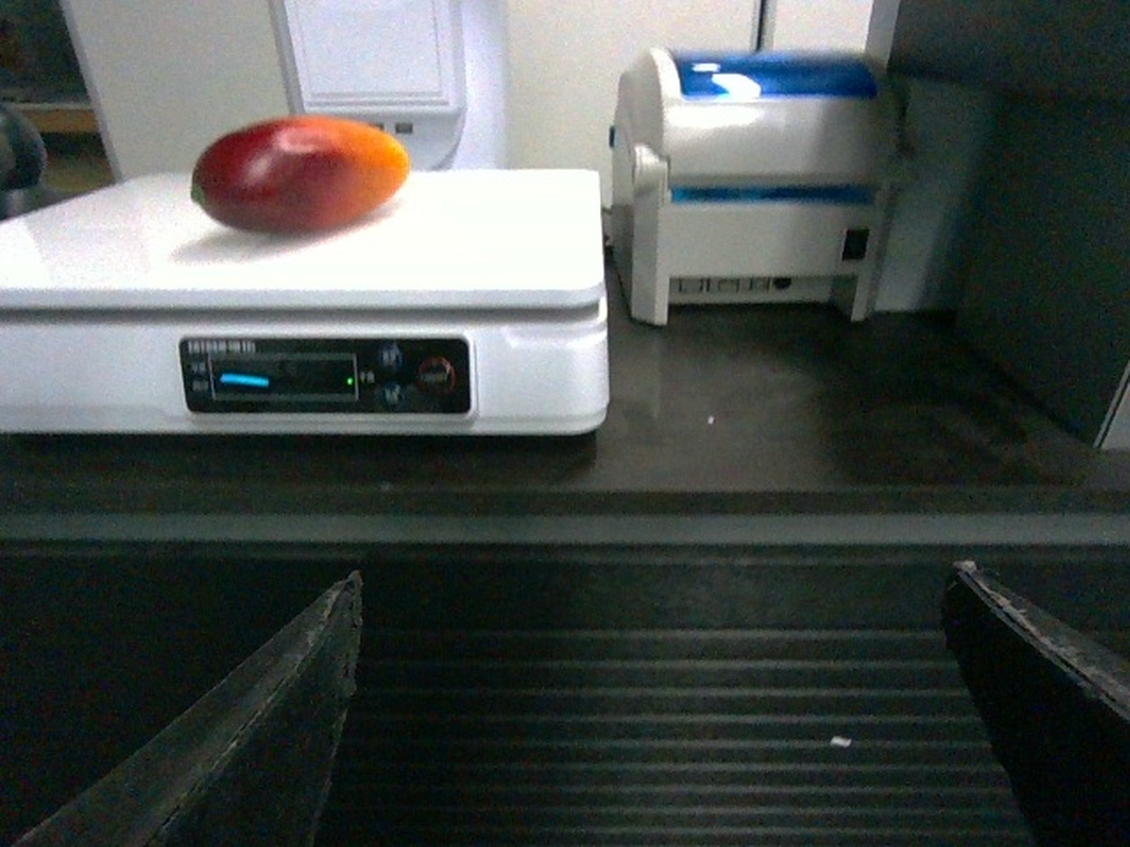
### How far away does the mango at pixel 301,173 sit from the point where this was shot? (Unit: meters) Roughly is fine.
Maybe 0.35 m.

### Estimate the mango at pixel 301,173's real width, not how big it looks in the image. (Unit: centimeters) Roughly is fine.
The mango at pixel 301,173: about 6 cm.

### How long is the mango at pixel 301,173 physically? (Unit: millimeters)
It comes to about 115 mm.

